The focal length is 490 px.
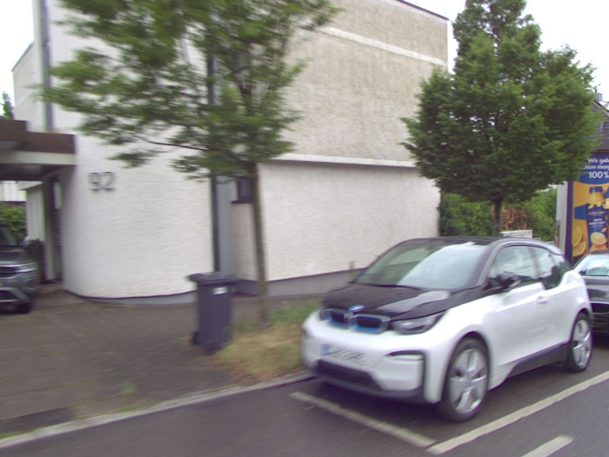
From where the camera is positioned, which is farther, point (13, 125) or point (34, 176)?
point (34, 176)

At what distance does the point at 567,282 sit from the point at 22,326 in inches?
281

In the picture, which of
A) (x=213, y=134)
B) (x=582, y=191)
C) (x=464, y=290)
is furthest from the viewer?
(x=582, y=191)

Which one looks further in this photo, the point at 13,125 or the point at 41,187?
the point at 41,187

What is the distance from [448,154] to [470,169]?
1.74ft

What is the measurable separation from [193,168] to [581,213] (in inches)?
417

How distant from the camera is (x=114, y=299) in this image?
29.2 feet

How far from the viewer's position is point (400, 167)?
13315 millimetres

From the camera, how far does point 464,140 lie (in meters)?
9.32

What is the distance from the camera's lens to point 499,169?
10037 millimetres

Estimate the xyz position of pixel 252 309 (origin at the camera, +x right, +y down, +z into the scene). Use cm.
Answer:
(-92, 141, 875)

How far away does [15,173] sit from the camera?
11.0 meters

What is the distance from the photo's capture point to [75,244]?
30.8 ft

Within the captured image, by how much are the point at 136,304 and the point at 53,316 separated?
1.54 meters

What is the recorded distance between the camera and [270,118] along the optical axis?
5016 millimetres

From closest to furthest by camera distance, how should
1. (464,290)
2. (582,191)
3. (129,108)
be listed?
1. (464,290)
2. (129,108)
3. (582,191)

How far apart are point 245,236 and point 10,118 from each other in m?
5.05

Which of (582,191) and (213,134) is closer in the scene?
(213,134)

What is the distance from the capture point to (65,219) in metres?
9.96

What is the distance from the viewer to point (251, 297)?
1013 centimetres

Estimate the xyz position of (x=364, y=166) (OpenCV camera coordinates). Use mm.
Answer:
(1537, -1510, 12413)

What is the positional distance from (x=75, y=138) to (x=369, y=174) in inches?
272

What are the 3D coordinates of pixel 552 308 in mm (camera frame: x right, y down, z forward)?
(2655, 822, 5241)
